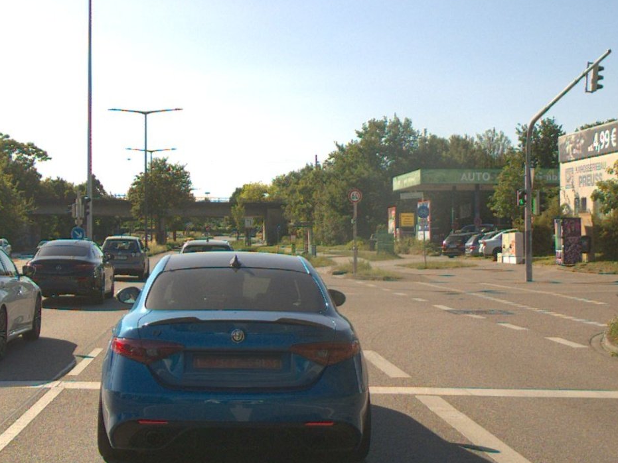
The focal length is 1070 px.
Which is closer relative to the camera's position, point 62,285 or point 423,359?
point 423,359

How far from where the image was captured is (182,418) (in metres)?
6.32

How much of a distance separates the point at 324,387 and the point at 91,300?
18688mm

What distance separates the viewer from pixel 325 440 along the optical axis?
254 inches

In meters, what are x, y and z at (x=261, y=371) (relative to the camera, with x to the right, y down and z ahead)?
(-0.28, 0.80, 6.43)

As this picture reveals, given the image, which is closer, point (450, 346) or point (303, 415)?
point (303, 415)

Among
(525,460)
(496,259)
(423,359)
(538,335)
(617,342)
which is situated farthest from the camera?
(496,259)

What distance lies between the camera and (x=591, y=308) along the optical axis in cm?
2487

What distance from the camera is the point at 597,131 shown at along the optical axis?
182 ft

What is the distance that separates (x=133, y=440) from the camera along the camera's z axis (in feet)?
20.7

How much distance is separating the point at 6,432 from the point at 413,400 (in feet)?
13.2

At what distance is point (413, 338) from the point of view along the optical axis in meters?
16.9

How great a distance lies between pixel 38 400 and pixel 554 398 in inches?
199

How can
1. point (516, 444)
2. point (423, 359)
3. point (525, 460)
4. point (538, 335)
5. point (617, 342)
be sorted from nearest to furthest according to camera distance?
point (525, 460), point (516, 444), point (423, 359), point (617, 342), point (538, 335)

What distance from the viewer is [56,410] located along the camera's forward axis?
9.39m

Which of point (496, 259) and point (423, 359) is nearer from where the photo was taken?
point (423, 359)

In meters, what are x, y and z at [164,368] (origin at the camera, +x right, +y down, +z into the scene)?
(-0.86, 0.78, 6.39)

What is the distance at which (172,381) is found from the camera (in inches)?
253

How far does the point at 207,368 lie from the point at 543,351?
31.7 feet

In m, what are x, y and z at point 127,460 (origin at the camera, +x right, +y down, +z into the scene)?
(-1.20, 1.44, 7.04)

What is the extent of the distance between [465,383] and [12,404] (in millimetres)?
4927

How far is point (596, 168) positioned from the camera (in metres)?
55.7

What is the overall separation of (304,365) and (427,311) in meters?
17.3
